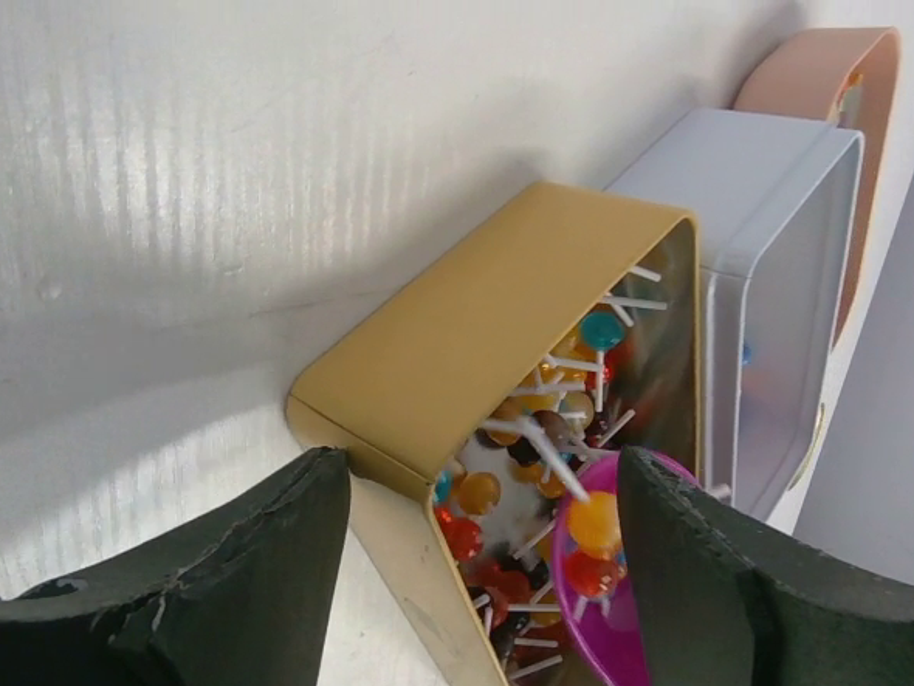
How far away from the viewer does the tan box @ (394, 395) sit? approximately 15.0 cm
Could you work out how far sideways the hand must move to line up with the tan box @ (394, 395)? left by 2.0 cm
